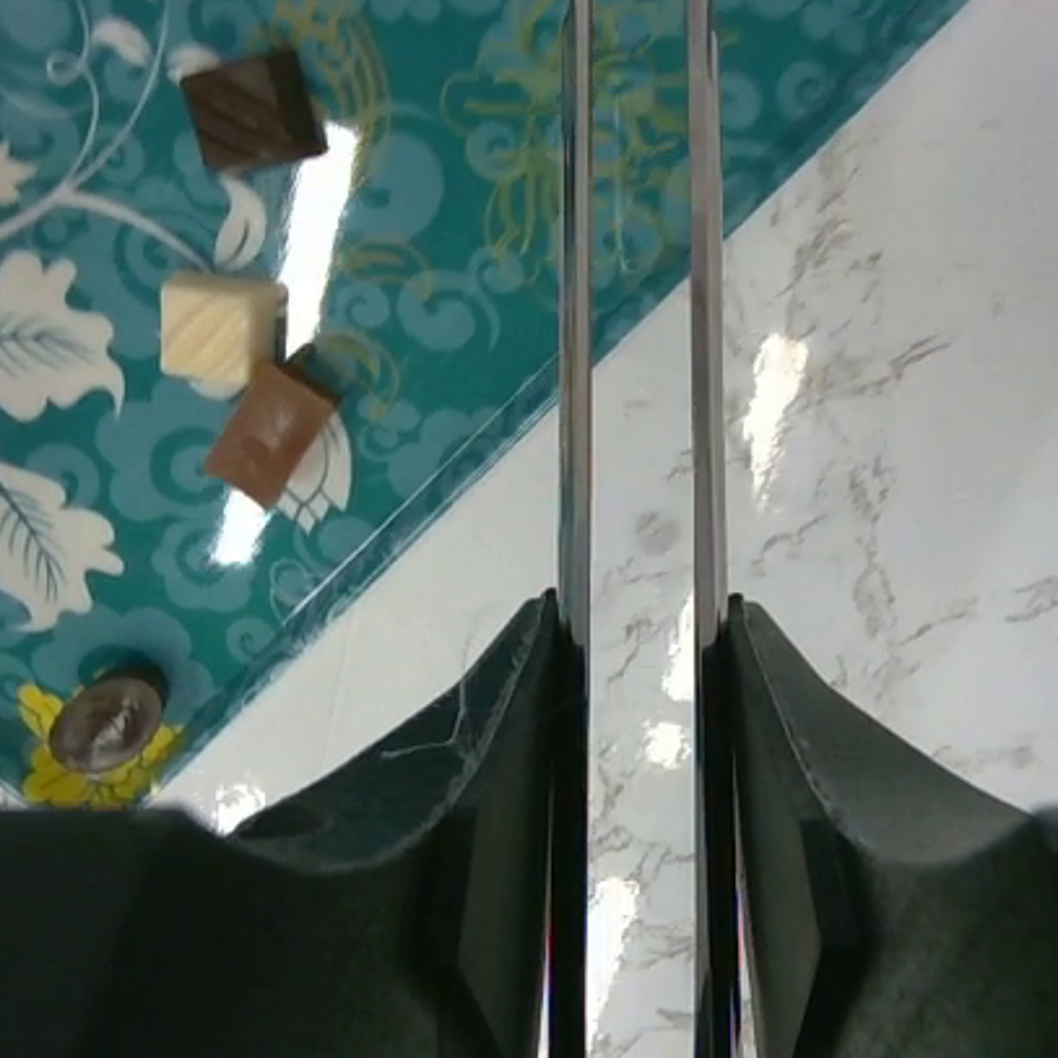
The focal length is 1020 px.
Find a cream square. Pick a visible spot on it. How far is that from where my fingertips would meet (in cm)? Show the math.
Where the fingertips would meet: pixel (642, 622), depth ≈ 14.9 cm
Cream square: pixel (219, 328), depth ≈ 25.6 cm
Ahead = object depth - fingertip depth = 25.6 - 14.9 = 10.7 cm
Right of the fingertips ≈ -10.8 cm
Down from the fingertips ≈ -5.9 cm
Straight-line distance = √(ahead² + right² + down²) = √(10.7² + (-10.8)² + (-5.9)²) = 16.3 cm
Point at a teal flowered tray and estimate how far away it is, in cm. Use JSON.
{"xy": [22, 554], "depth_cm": 29.3}
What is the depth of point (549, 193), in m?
0.260
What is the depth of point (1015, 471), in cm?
28.5
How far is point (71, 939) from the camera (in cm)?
3.2
